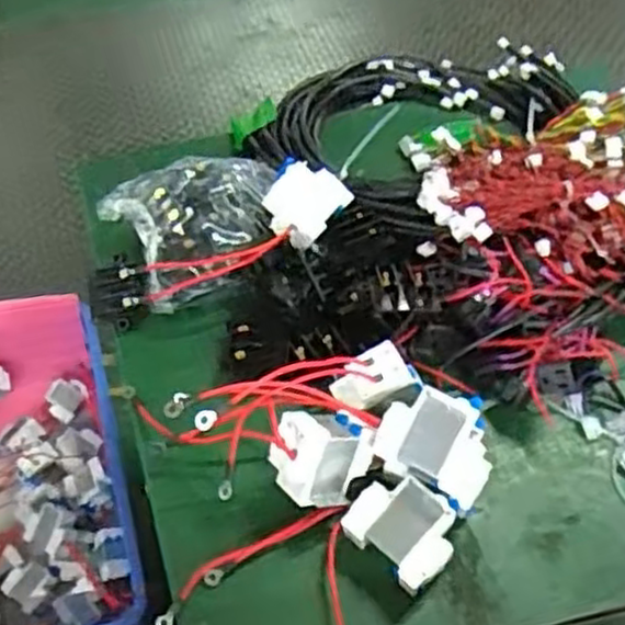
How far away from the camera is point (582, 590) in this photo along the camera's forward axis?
2.137 feet

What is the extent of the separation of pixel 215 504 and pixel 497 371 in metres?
0.286

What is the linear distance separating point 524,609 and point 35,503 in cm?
89.1

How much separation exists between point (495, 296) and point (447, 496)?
0.202 meters

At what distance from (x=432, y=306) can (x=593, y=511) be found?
0.716 ft

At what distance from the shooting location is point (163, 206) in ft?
2.638

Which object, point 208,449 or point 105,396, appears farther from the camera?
point 105,396

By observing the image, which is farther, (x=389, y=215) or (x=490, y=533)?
(x=389, y=215)

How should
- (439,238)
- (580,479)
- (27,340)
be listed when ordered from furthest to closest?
1. (27,340)
2. (439,238)
3. (580,479)

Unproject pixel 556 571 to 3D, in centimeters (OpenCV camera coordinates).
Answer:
(19.2, 20.8, 66.0)

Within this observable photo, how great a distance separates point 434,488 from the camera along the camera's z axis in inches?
24.92

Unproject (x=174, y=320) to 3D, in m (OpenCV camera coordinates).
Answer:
(-0.137, 0.009, 0.770)

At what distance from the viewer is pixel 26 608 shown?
1.209 metres

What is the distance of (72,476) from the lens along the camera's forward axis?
1.302 m

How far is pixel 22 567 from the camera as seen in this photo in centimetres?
123.0

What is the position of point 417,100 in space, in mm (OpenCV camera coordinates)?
(127, -264, 1013)

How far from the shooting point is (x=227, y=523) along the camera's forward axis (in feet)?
2.176

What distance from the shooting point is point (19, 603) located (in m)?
1.212

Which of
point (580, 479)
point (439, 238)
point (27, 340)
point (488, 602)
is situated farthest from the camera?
point (27, 340)

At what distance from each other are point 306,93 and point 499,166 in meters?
0.271

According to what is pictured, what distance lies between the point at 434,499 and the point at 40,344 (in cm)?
98.0

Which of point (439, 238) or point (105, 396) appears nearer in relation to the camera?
point (439, 238)

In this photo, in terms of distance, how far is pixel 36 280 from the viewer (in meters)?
1.763
